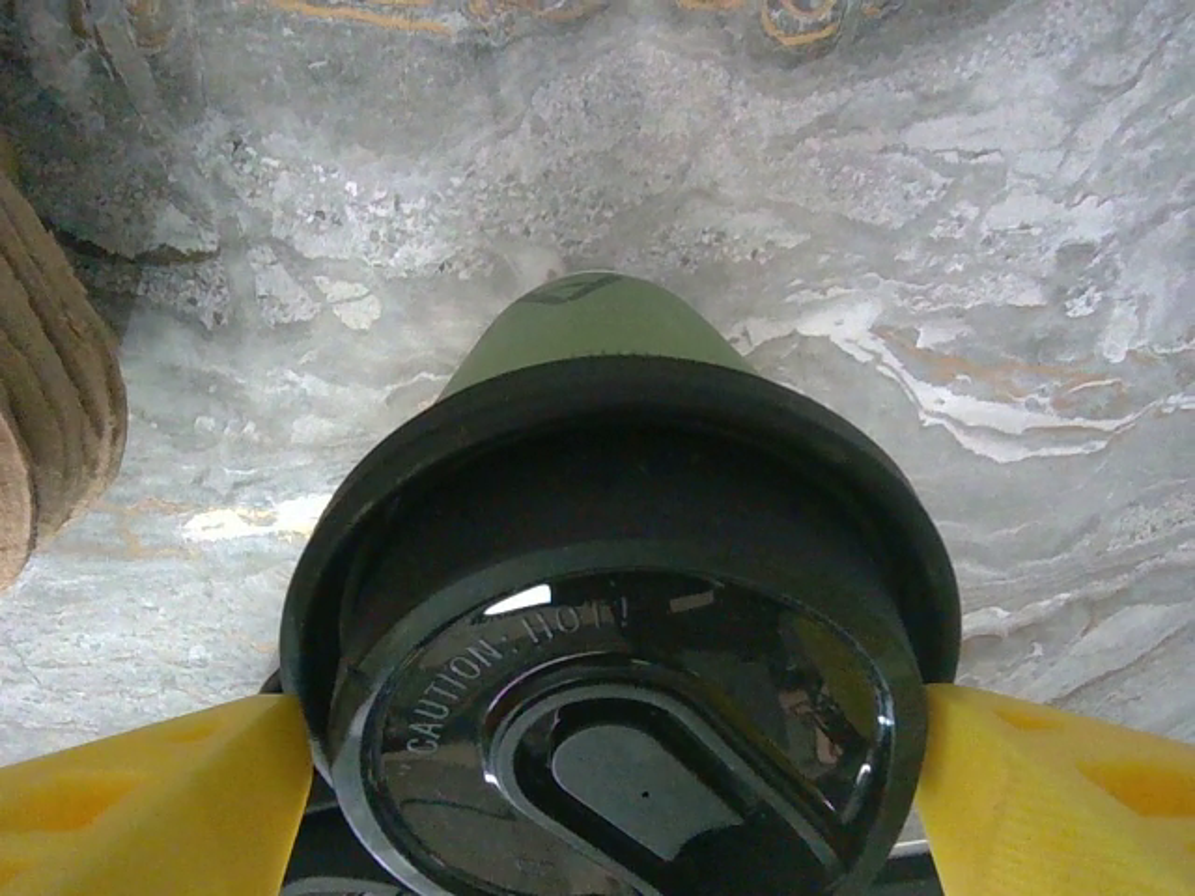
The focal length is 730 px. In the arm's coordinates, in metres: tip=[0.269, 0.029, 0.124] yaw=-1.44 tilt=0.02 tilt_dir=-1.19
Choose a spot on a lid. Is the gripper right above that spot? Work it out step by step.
Lid: pixel (617, 730)
Going straight down, the gripper lands at: (608, 724)
Gap right in the image: about 0.000 m
Gap up in the image: about 0.009 m
Image right, in the arm's axes = (cos(yaw), sin(yaw)) = (cos(-1.44), sin(-1.44)) = (0.130, -0.991)
Image up, in the arm's axes = (-sin(yaw), cos(yaw)) = (0.991, 0.130)
Move = gap right * image right + gap up * image up = 0.000 * (0.130, -0.991) + 0.009 * (0.991, 0.130) = (0.009, 0.001) m
Target = tip + move = (0.269, 0.029) + (0.009, 0.001) = (0.278, 0.030) m
Length of the move = sqrt(0.009^2 + 0.001^2) = 0.009 m
Lined up (within 0.02 m)? 0.009 < 0.02, so yes
